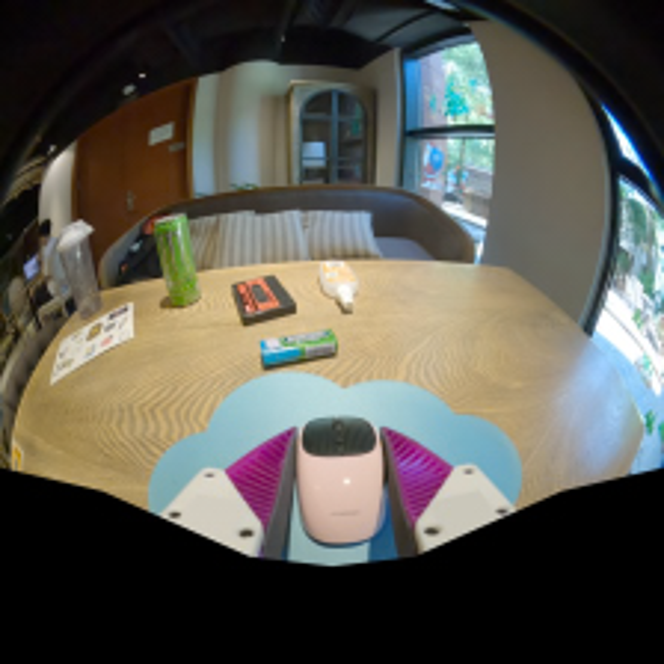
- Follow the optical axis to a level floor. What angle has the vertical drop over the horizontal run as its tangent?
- ~36 deg
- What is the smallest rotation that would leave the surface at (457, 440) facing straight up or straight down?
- ~1 deg
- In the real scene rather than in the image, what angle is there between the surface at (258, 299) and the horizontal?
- ~1 deg
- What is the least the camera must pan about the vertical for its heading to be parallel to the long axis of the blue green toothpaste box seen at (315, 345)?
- ~73 deg
